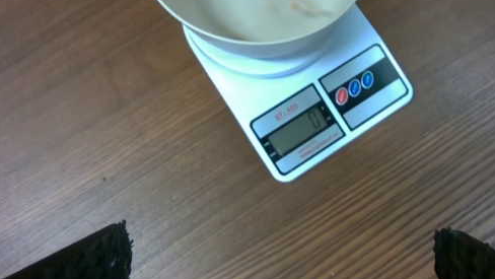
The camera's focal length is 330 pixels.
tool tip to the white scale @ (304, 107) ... 0.203 metres.
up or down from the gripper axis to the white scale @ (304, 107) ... Down.
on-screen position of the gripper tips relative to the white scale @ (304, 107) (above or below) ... Below.
